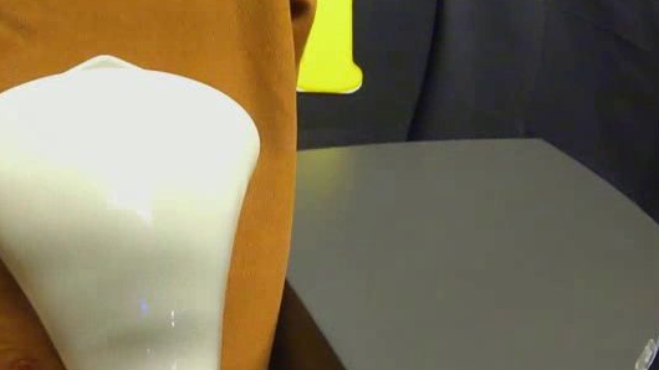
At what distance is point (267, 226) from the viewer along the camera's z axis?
0.544 feet

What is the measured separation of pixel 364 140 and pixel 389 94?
142mm

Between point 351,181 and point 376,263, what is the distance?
104 millimetres

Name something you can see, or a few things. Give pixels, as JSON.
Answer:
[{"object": "white plastic garment steamer", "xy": [107, 252]}]

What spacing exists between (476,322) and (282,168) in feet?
0.464

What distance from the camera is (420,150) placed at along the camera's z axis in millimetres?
417

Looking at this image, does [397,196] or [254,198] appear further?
[397,196]

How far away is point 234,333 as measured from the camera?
17.7 centimetres

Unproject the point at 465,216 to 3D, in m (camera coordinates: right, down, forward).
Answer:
(0.109, 0.022, 0.309)

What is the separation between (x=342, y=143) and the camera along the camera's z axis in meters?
0.908

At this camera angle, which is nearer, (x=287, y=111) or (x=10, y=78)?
(x=10, y=78)

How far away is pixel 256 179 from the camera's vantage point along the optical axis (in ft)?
0.511

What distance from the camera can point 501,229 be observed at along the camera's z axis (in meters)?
0.306

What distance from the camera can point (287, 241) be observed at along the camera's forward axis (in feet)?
0.576

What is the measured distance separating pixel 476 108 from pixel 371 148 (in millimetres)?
735

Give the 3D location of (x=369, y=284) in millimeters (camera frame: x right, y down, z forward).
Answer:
(24, 59, 214)

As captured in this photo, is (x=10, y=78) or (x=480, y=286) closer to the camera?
(x=10, y=78)

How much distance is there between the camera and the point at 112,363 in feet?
0.287
